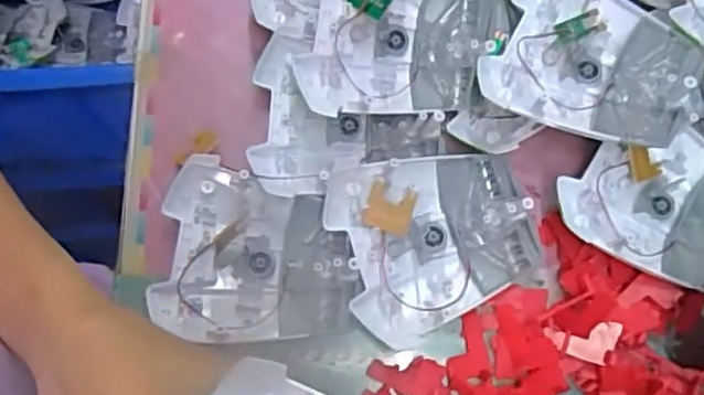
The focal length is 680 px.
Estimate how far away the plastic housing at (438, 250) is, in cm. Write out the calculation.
Opposite edges: (325, 229), (536, 229)
True size ~ 11.4 cm
Size in the image = 536 - 325 = 211 px
Distance = focal length * true size / size in the image = 680 * 11.4 / 211 = 36.7 cm
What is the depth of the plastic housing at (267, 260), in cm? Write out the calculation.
Opposite edges: (148, 287), (362, 287)
True size ~ 11.6 cm
Size in the image = 362 - 148 = 214 px
Distance = focal length * true size / size in the image = 680 * 11.6 / 214 = 36.9 cm
